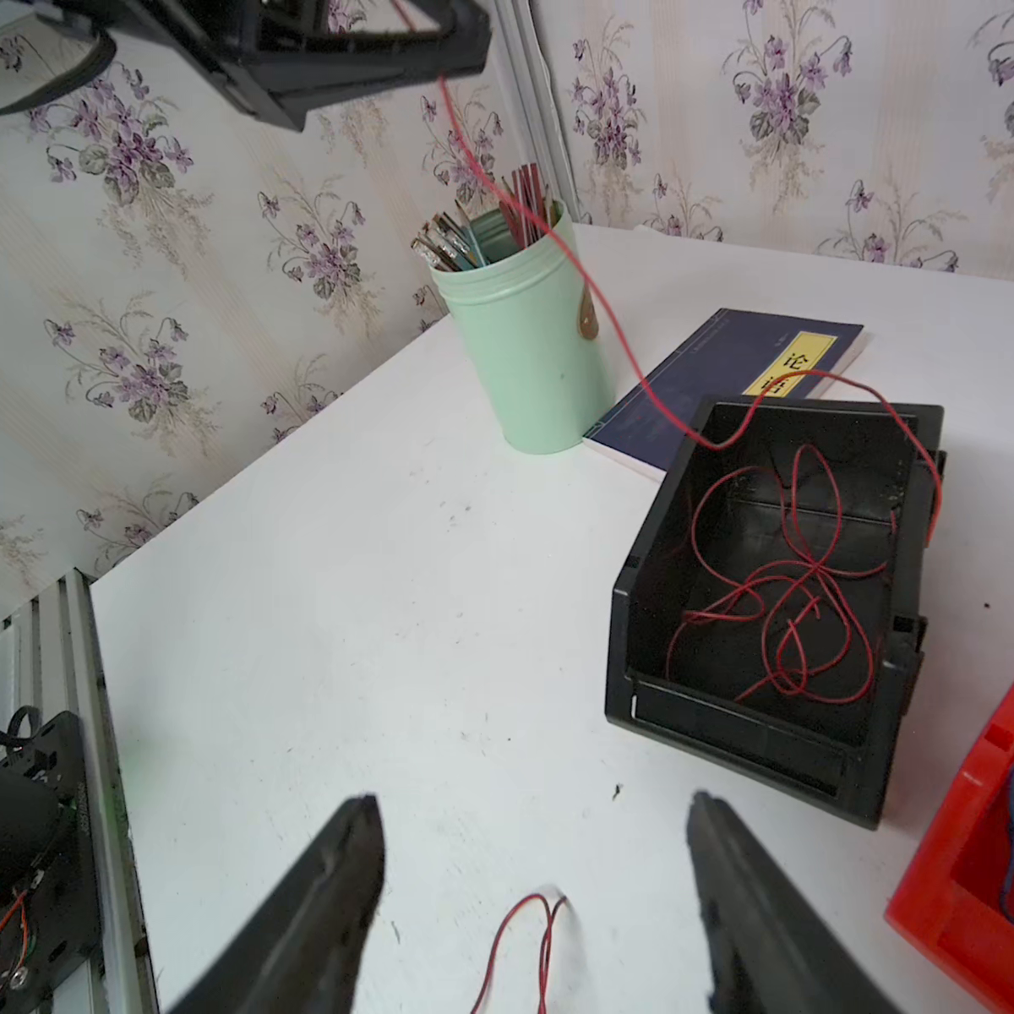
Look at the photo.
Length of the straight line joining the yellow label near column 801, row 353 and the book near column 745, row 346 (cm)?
4.6 centimetres.
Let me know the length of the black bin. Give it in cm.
18.2 centimetres.
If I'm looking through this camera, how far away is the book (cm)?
47.0 centimetres.
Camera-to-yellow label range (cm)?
43.8 centimetres.
